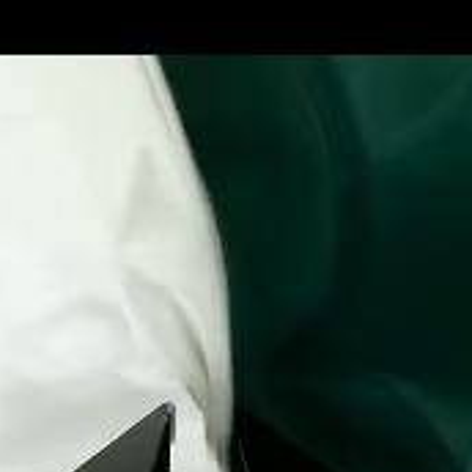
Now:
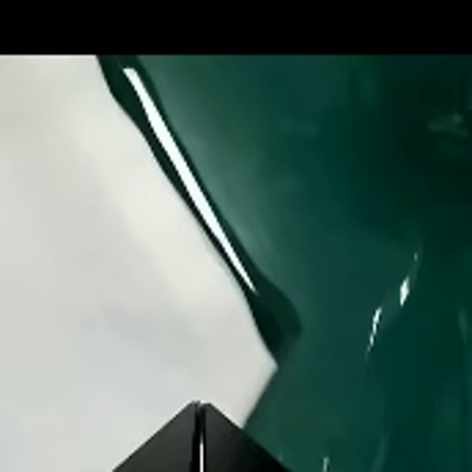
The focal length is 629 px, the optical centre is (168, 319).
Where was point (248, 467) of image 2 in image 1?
on the gripper
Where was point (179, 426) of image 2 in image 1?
on the gripper
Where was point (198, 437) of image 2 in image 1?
on the gripper
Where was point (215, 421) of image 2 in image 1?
on the gripper
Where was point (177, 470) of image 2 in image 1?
on the gripper
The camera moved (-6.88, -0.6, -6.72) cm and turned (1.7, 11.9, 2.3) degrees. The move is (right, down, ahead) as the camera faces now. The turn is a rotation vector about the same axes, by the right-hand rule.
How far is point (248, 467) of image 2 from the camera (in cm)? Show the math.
Same point in image 1: it moves with the camera, so can't triangulate
Depth ~ 14.6 cm
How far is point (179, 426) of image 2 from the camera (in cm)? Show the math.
Same point in image 1: it moves with the camera, so can't triangulate
Depth ~ 17.5 cm
